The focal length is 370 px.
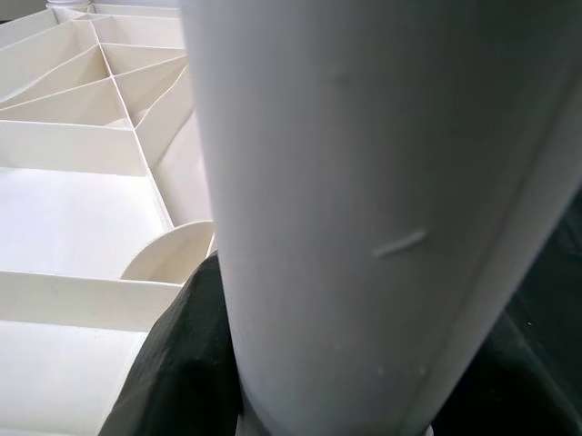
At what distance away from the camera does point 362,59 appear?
0.128 ft

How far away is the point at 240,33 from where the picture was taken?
0.043 meters

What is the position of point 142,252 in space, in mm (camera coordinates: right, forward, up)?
(-61, 150, -17)

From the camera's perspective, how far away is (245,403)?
0.062m

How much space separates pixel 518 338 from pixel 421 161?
38 mm

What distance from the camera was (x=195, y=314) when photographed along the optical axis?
0.197 ft

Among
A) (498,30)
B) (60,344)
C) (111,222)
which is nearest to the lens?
(498,30)

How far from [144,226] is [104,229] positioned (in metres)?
0.022

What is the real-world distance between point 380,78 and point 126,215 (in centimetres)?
20.8

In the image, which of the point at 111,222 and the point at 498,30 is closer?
the point at 498,30

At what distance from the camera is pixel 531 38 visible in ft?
0.122

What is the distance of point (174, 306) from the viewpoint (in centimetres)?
6.3

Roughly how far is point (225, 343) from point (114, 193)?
0.204 meters

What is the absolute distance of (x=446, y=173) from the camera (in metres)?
0.044

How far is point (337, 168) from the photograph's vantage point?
0.148 ft

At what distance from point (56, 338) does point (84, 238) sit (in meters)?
0.065

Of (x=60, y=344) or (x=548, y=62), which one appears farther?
(x=60, y=344)

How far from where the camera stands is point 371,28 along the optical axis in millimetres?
38

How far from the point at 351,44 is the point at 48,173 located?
0.876 feet

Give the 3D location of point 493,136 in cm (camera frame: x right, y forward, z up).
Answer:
(2.3, 4.2, 0.9)

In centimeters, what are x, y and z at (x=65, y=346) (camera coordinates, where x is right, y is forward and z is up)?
(-9.1, 14.9, -5.4)

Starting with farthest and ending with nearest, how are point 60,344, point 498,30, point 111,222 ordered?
point 111,222, point 60,344, point 498,30

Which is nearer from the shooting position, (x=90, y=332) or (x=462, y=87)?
(x=462, y=87)
